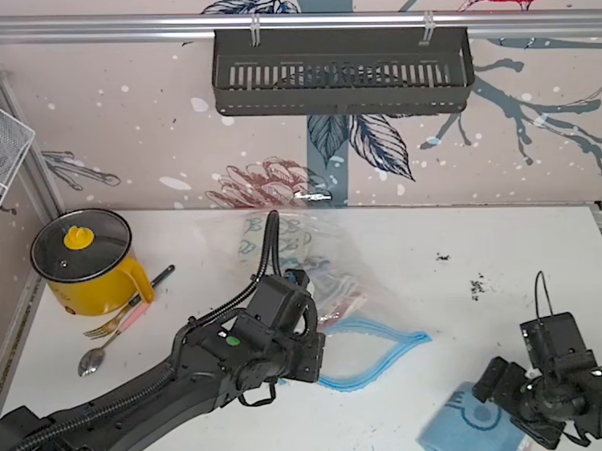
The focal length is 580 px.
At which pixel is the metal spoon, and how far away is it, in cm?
(91, 360), 100.9 cm
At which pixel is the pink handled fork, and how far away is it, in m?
(98, 347), 1.017 m
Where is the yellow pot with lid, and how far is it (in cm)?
(88, 264), 98.3 cm
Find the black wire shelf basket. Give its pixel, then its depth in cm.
(260, 71), 95.6 cm
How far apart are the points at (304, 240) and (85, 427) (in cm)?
71.0
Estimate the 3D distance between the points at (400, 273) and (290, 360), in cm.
47.6
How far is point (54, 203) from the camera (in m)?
1.24
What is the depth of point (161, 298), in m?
1.09
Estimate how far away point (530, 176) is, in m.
1.22
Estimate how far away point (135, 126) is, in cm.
112.4
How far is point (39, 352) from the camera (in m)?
1.02
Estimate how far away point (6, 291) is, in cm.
115.5
